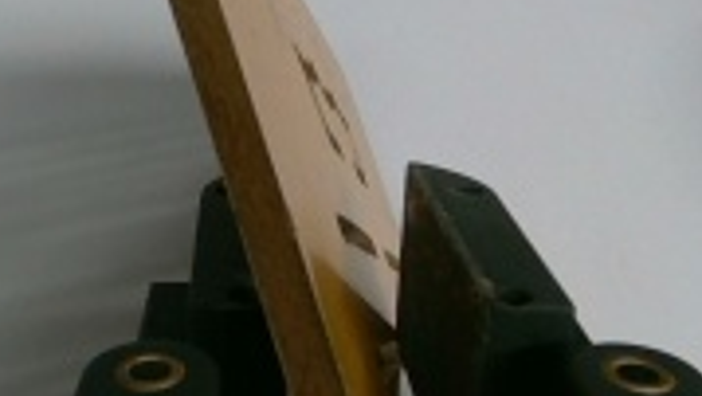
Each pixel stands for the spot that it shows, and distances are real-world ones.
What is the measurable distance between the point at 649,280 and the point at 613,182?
0.029 meters

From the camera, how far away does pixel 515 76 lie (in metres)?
0.252

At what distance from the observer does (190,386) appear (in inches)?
2.75

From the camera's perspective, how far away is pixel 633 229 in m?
0.248

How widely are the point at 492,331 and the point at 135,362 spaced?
1.25 inches

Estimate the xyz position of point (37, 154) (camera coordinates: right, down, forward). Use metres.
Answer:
(-0.069, -0.009, 0.180)

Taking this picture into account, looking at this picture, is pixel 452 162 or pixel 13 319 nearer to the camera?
pixel 13 319

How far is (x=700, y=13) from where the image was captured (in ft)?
0.986

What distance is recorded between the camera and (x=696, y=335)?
0.242 metres

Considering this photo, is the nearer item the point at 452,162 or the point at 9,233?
the point at 9,233

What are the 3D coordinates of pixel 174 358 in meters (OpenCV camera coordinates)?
(-0.016, 0.014, 0.073)

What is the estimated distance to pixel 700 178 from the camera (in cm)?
26.7

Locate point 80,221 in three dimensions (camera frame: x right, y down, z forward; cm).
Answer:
(-5.9, 0.5, 17.9)

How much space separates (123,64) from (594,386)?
15.3cm

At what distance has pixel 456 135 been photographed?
0.233m

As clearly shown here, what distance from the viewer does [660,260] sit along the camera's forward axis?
24.8 centimetres

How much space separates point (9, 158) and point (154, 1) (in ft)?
0.185

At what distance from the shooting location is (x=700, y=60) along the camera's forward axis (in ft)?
0.952

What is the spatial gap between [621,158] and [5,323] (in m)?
0.177

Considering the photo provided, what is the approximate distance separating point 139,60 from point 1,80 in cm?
3.3
